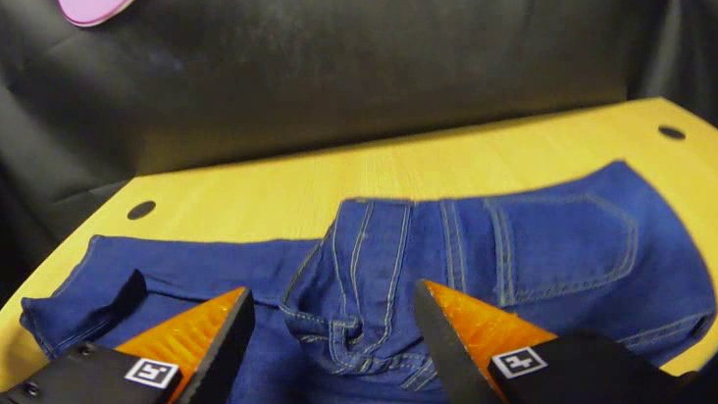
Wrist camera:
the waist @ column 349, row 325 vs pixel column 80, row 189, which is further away Pixel column 80, row 189, by depth.
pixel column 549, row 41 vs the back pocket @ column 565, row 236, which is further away Pixel column 549, row 41, by depth.
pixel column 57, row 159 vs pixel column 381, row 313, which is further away Pixel column 57, row 159, by depth.
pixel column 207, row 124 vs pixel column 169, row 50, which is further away Pixel column 207, row 124, by depth.
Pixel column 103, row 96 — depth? Close to 415 millimeters.
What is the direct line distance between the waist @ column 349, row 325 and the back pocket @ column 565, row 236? I get 179 millimeters.
